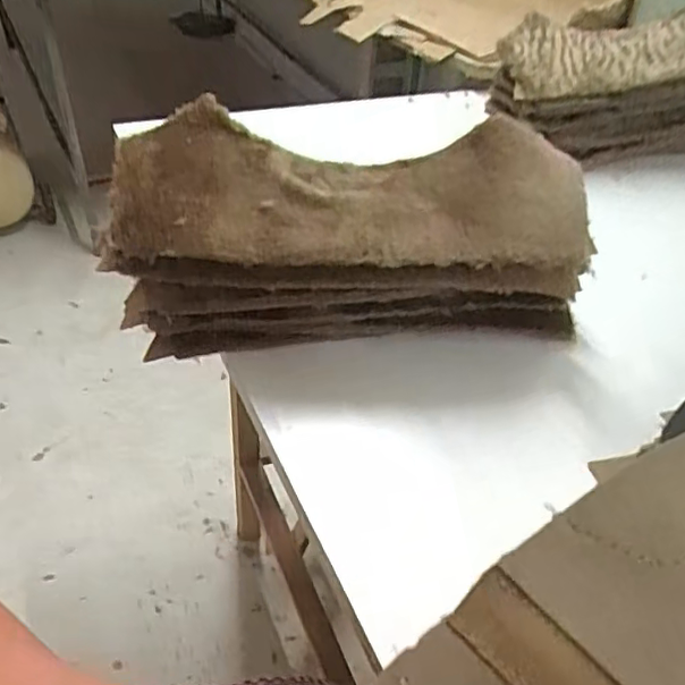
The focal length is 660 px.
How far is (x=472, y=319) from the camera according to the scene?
54.5 centimetres

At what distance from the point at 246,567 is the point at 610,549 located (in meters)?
1.10

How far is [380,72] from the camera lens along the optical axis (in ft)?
6.42

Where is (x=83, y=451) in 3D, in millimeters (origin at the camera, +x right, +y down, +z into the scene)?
(-535, 227, 1345)

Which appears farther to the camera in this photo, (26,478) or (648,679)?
(26,478)

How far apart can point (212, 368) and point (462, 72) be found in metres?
0.81

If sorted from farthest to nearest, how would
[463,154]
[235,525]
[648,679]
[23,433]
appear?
1. [23,433]
2. [235,525]
3. [463,154]
4. [648,679]

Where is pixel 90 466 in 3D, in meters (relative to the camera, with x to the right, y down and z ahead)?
(-0.513, 0.254, 1.321)

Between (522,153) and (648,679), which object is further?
(522,153)

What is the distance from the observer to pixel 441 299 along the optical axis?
0.52 meters

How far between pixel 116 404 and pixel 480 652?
1382mm

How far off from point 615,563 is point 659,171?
77.8 cm

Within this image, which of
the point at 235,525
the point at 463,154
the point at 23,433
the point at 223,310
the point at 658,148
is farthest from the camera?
the point at 23,433

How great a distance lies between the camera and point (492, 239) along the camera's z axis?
19.22 inches

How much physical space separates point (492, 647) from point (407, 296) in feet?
1.19

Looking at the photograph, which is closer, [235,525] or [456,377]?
[456,377]

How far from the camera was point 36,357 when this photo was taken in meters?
1.54

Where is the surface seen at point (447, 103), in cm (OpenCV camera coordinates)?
(15.0, -33.9, 100.2)

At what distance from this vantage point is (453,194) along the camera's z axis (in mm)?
511

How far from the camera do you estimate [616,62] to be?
823 millimetres

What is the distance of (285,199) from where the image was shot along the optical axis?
0.50m

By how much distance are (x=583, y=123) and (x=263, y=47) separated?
6.187 ft

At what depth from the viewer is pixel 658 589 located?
160 millimetres
